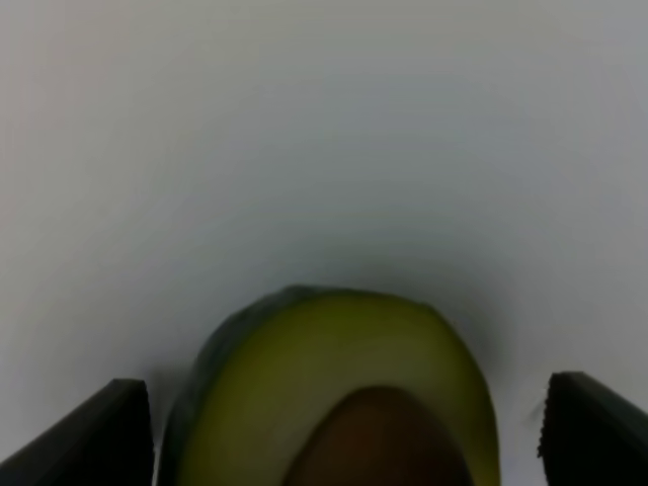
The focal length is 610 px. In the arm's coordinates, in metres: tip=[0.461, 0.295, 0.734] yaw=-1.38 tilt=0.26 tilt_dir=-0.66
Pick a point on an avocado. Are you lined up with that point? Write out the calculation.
Avocado: at (334, 376)
Going straight down, the gripper lands at: (346, 396)
Offset right in the picture ~ -0.006 m
Offset up in the picture ~ 0.015 m
Picture right, in the arm's axes = (cos(yaw), sin(yaw)) = (cos(-1.38), sin(-1.38)) = (0.190, -0.982)
Picture up, in the arm's axes = (-sin(yaw), cos(yaw)) = (0.982, 0.190)
Move = offset right * picture right + offset up * picture up = -0.006 * (0.190, -0.982) + 0.015 * (0.982, 0.190) = (0.014, 0.009) m
Goal = tip + move = (0.461, 0.295) + (0.014, 0.009) = (0.475, 0.304) m
Length of the move = sqrt(0.014**2 + 0.009**2) = 0.017 m
Lined up (within 0.02 m)? 0.017 < 0.02, so yes
